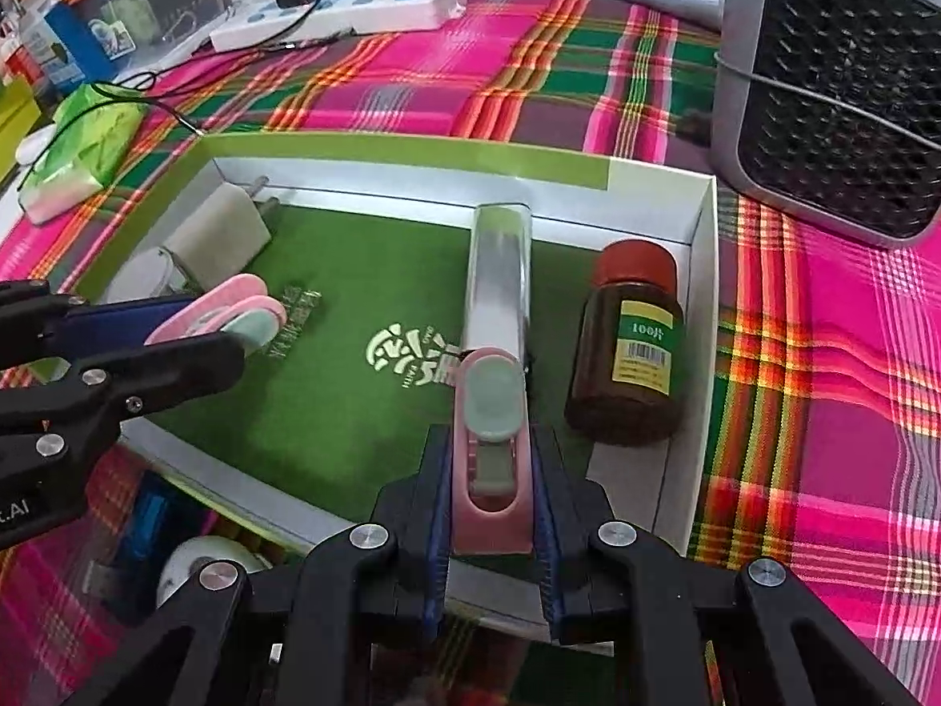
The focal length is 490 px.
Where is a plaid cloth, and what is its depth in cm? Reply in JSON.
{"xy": [894, 446], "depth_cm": 12.1}
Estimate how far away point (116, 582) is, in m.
0.101
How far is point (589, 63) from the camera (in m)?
0.277
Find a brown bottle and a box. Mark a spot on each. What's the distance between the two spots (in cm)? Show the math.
Brown bottle: at (628, 367), depth ≈ 11.8 cm
Box: at (583, 200), depth ≈ 17.7 cm
Gap across the image ≈ 5.6 cm
Depth gap = 17.7 − 11.8 = 5.9 cm
Total distance = √(gap across the image² + depth gap²) = √(5.6² + 5.9²) = 8.1 cm
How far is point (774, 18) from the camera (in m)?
0.123
